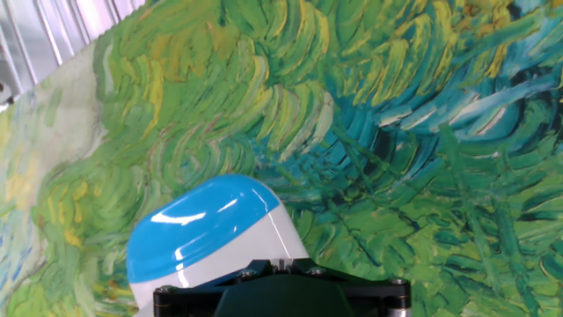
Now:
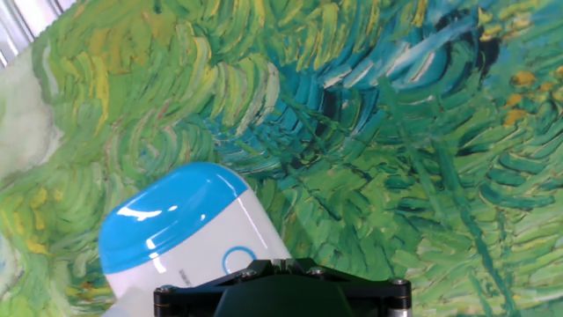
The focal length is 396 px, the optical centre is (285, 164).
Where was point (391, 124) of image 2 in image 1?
[448, 175]
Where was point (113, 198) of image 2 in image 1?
[148, 204]
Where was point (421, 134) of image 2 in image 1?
[482, 190]
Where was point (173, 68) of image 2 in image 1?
[229, 83]
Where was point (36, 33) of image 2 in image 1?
[101, 31]
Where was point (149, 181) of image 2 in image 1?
[185, 191]
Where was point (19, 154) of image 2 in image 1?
[68, 145]
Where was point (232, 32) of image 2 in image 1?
[293, 55]
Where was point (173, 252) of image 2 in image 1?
[199, 265]
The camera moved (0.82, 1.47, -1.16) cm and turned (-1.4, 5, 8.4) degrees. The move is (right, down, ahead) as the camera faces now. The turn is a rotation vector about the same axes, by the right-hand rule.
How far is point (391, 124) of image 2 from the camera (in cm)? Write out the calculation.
In image 1: (448, 175)
Lens distortion: small
Without the rotation = (448, 175) rotated by (1.4, -5, -8.4) degrees = (408, 144)
Disparity in y = 144 − 124 = 20 px
Pixels from centre = 144 − 164 = -20 px
Depth = (focal length × move down − pixels from centre × move ahead) / disparity = (396 × 1.47 − (-20) × (-1.16)) / 20 = (582.12 − 23.2) / 20 = 558.92 / 20 = 27.9 cm
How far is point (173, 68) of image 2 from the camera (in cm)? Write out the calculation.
In image 1: (229, 83)
Lens distortion: small
Without the rotation = (229, 83) rotated by (1.4, -5, -8.4) degrees = (181, 83)
Disparity in y = 83 − 68 = 15 px
Pixels from centre = 83 − 164 = -81 px
Depth = (focal length × move down − pixels from centre × move ahead) / disparity = (396 × 1.47 − (-81) × (-1.16)) / 15 = (582.12 − 93.96) / 15 = 488.16 / 15 = 32.5 cm
